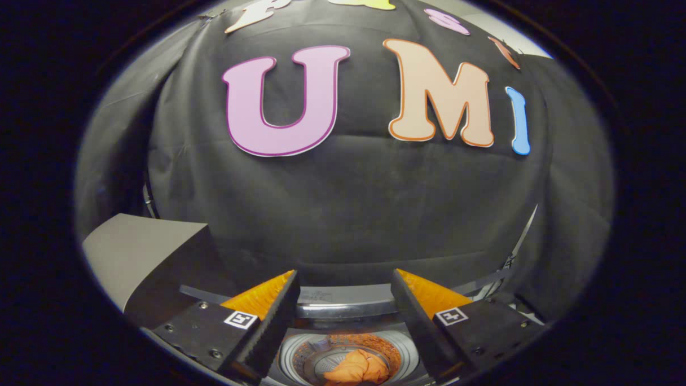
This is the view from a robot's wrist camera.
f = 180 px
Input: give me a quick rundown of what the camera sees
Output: Fisheye view from a gripper with two dark jaws that have orange wedge-shaped parts and small black-and-white markers. A black cloth hangs behind with large colorful letters on it, including U, M and I. Between the jaws at the bottom there's a round, shiny item with something orange-brown in it, and a grey boxy object sits on the left.
Input: How much distance separates the camera from the point located at (350, 204) in mm? Just the number.
Output: 414
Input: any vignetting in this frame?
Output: yes, heavy black around the edges
Input: Tell me how far into the scene point (375, 86) sits, measured from the camera. I need it in mm. Just the number.
Output: 323
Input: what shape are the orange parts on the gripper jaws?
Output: They look like triangular wedges.
